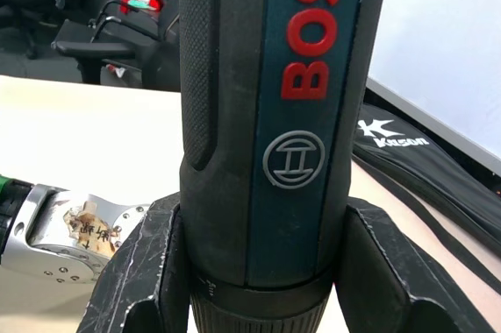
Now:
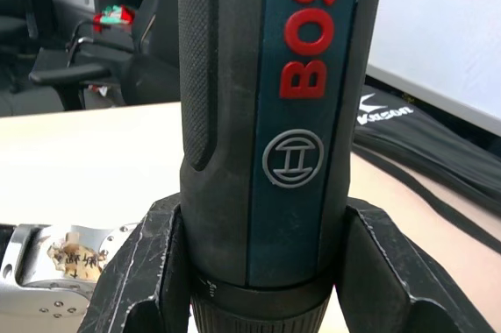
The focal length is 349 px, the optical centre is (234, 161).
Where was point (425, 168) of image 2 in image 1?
[435, 200]
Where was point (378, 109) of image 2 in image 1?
[396, 136]
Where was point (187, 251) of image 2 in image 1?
on the gripper
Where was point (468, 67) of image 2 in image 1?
[488, 110]
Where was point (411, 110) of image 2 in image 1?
[427, 142]
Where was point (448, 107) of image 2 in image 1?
[462, 145]
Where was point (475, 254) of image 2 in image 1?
[475, 290]
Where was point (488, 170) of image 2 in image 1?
[496, 211]
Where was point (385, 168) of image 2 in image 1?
[396, 193]
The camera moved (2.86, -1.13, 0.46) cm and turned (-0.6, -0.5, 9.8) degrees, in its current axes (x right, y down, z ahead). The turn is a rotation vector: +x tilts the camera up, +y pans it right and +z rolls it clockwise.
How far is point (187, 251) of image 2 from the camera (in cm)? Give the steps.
In image 1: it moves with the camera, so can't triangulate
Depth by eye ≈ 7.8 cm
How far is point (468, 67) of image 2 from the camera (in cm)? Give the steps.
In image 1: (488, 110)
Lens distortion: small
With the camera's turn undone = (488, 110) rotated by (0.6, 0.5, -9.8) degrees = (480, 63)
Disparity in x = 480 - 468 = 12 px
Pixels from centre = 480 - 234 = 246 px
Depth = (focal length · move right - pixels from centre · move ahead) / disparity = (349 · 2.86 - 246 · 0.46) / 12 = (998.14 - 113.16) / 12 = 884.98 / 12 = 73.7 cm
